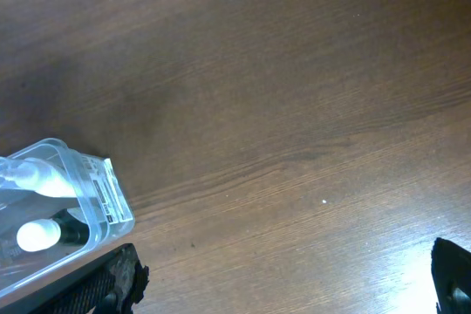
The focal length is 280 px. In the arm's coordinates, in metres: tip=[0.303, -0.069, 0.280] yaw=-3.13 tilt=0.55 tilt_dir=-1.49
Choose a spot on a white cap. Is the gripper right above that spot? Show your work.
White cap: at (38, 234)
Where the gripper would land: (284, 208)
Gap right in the picture: about -0.245 m
Gap up in the picture: about -0.021 m
Picture right, in the arm's axes = (cos(yaw), sin(yaw)) = (cos(-3.13), sin(-3.13)) = (-1.000, -0.012)
Picture up, in the arm's axes = (-sin(yaw), cos(yaw)) = (0.012, -1.000)
Move = gap right * picture right + gap up * picture up = -0.245 * (-1.000, -0.012) + (-0.021) * (0.012, -1.000) = (0.245, 0.024) m
New position = tip + move = (0.303, -0.069) + (0.245, 0.024) = (0.548, -0.045) m
Length of the move = sqrt(0.245^2 + 0.024^2) = 0.246 m
Lined up (within 0.02 m)? 0.246 >= 0.02, so no
